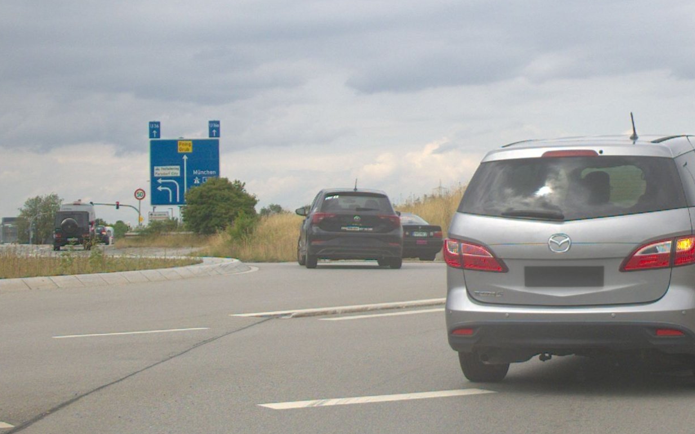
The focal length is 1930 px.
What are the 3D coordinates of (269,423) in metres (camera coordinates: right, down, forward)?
(-0.43, 1.14, 10.76)

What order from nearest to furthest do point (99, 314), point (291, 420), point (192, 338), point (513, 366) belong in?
1. point (291, 420)
2. point (513, 366)
3. point (192, 338)
4. point (99, 314)

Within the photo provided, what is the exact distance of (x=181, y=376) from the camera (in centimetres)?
1320

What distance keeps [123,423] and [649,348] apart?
306 centimetres

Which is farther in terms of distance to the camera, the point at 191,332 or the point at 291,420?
the point at 191,332

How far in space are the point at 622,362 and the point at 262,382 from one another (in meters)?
2.49

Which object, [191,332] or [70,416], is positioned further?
[191,332]

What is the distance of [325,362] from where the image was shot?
14141 millimetres

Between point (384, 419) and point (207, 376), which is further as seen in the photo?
point (207, 376)

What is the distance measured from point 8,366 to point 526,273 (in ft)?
15.1

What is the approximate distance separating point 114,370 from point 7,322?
222 inches

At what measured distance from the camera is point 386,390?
39.7ft

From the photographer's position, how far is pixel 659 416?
10.9m

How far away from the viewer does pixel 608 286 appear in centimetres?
1132

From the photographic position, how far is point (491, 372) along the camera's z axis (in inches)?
469

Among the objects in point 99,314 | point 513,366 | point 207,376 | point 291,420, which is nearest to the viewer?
point 291,420

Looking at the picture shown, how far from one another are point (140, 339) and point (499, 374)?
5108 millimetres

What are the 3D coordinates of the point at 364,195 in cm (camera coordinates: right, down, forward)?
(29, -37, 3344)

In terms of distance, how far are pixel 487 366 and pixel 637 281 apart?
112 centimetres

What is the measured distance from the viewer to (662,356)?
11.6 metres

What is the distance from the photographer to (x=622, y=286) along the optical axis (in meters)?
11.3

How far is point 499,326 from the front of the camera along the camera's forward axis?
11.4 meters

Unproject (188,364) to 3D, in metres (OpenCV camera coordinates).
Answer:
(-1.15, 1.06, 14.09)
